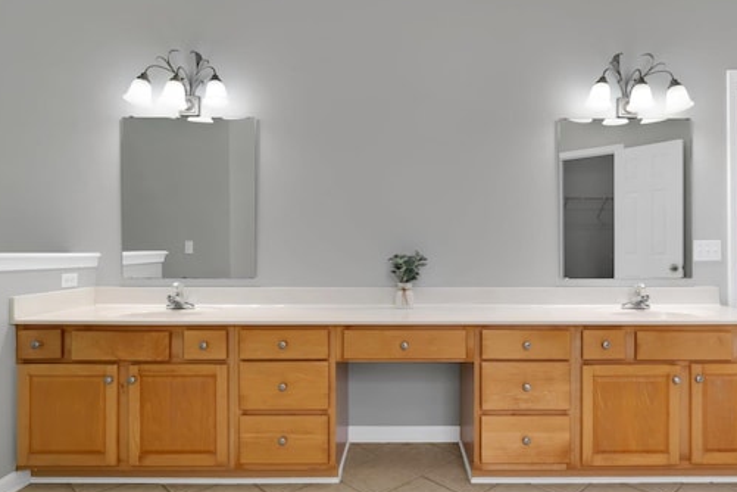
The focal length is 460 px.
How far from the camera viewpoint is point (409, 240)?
2611 millimetres

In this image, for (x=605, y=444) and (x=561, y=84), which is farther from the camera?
(x=561, y=84)

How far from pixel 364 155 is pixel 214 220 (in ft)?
3.02

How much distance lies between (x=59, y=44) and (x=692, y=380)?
372cm

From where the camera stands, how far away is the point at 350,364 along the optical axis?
103 inches

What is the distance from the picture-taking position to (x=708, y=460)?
1962 millimetres

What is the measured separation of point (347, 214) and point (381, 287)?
0.46m

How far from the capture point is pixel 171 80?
103 inches

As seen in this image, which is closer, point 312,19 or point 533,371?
point 533,371

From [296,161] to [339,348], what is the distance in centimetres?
112

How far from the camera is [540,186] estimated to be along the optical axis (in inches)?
101

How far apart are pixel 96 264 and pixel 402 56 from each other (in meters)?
2.09

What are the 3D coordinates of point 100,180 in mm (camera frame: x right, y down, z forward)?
(-1506, -370, 2734)

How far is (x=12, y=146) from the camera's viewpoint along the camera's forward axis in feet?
9.07

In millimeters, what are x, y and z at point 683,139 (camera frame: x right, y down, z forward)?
(1780, -603, 2486)

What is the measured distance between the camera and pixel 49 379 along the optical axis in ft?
7.18

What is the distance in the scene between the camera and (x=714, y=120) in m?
2.48

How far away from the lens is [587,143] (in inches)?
99.4

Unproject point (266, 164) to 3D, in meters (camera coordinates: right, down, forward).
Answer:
(-0.57, -0.46, 2.67)

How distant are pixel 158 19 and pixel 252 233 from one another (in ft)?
4.35
